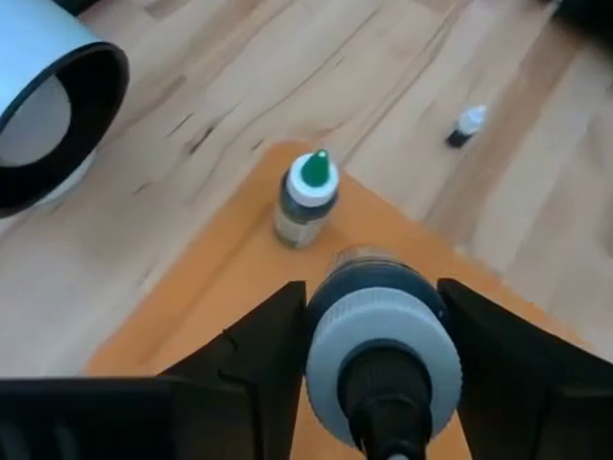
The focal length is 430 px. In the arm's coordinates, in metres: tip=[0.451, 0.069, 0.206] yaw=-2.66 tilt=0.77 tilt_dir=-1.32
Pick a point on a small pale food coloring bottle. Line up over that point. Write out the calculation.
Small pale food coloring bottle: pixel (383, 342)
Spot straight below the gripper: (376, 302)
Offset right in the image ≈ -0.009 m
Offset up in the image ≈ -0.015 m
Image right, in the arm's axes = (cos(yaw), sin(yaw)) = (cos(-2.66), sin(-2.66)) = (-0.886, -0.463)
Image up, in the arm's axes = (-sin(yaw), cos(yaw)) = (0.463, -0.886)
Move = offset right · image right + offset up · image up = -0.009 · (-0.886, -0.463) + (-0.015) · (0.463, -0.886) = (0.001, 0.017) m
Goal = tip + move = (0.451, 0.069) + (0.001, 0.017) = (0.452, 0.086) m
Length of the move = √(0.001² + 0.017²) = 0.017 m
Lined up to begin with (within 0.02 m)? 0.017 < 0.02, so yes
